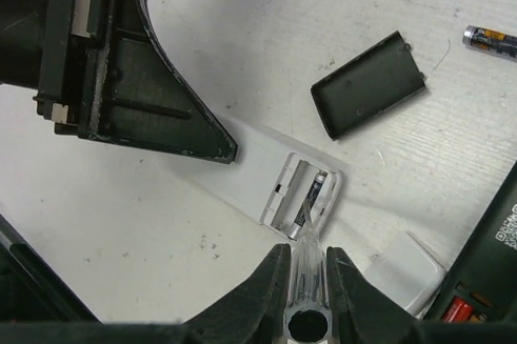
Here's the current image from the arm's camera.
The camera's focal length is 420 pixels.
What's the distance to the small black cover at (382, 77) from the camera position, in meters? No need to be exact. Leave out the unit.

0.24

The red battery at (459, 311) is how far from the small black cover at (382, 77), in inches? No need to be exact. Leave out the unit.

5

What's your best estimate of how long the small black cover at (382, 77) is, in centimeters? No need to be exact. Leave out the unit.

6

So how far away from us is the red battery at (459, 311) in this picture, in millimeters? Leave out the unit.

202

